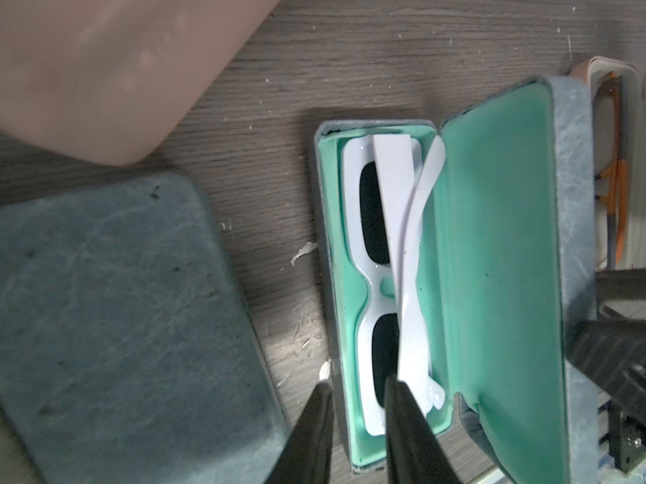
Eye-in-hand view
- Work out how far point (x=277, y=114) is from the camera's viewpoint.
A) 0.032 m
B) 0.269 m
C) 0.064 m
D) 0.132 m
- D
- how far is it point (x=273, y=353) to point (x=447, y=162)
A) 0.114 m
B) 0.171 m
- A
- Estimate the true distance between point (x=638, y=237) and point (x=203, y=445).
A) 0.294 m
B) 0.154 m
- A
- Which one is farther, camera-wise: point (x=449, y=350) or point (x=447, y=162)?
A) point (x=447, y=162)
B) point (x=449, y=350)
- B
- Compare the depth of point (x=203, y=445) and point (x=273, y=353). Which is farther?
A) point (x=273, y=353)
B) point (x=203, y=445)
- A
- Please compare point (x=449, y=27) and point (x=638, y=237) and say which is nearer to the camera.
A) point (x=449, y=27)
B) point (x=638, y=237)
- A
